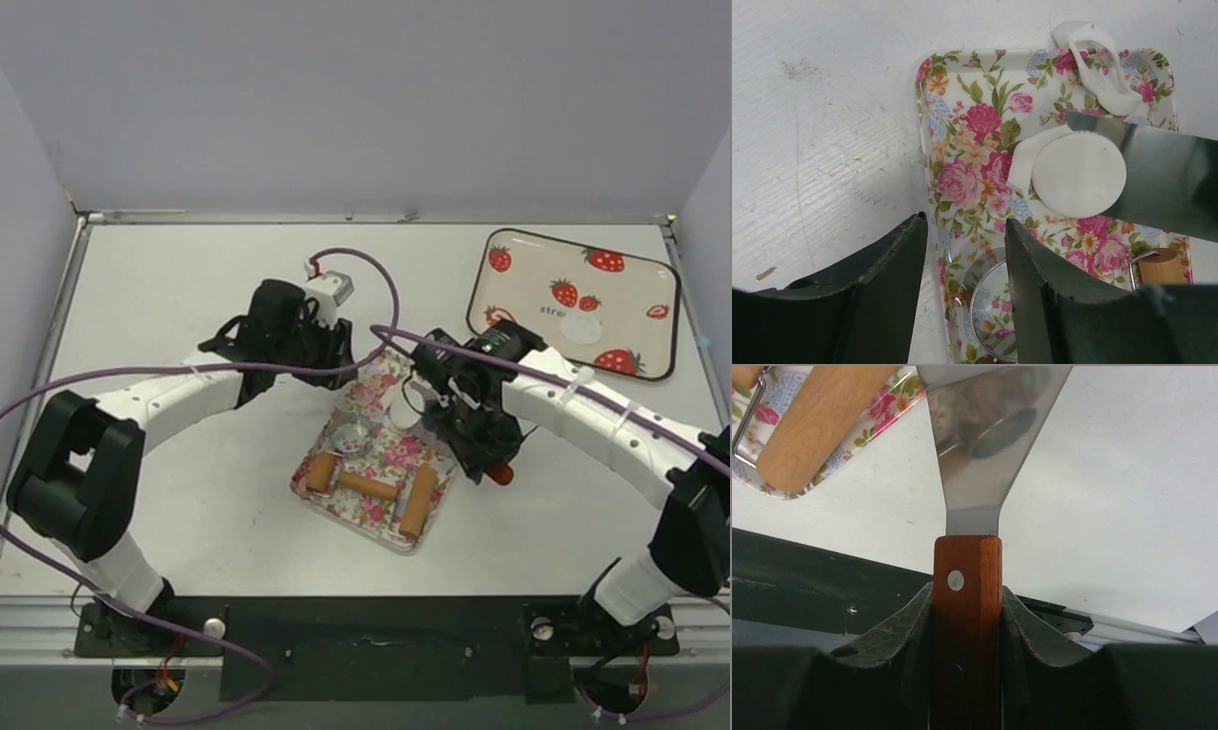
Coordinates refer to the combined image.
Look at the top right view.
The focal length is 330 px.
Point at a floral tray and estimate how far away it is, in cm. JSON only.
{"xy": [959, 114], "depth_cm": 23.6}
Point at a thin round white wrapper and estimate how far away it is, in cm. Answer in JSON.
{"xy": [1078, 174], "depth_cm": 22.2}
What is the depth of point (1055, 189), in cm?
23.0
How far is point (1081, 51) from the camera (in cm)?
24.8
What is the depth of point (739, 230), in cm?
20.0
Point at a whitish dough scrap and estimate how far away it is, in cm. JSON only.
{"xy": [1099, 68], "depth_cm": 26.9}
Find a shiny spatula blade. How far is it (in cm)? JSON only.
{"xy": [1187, 182], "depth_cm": 20.8}
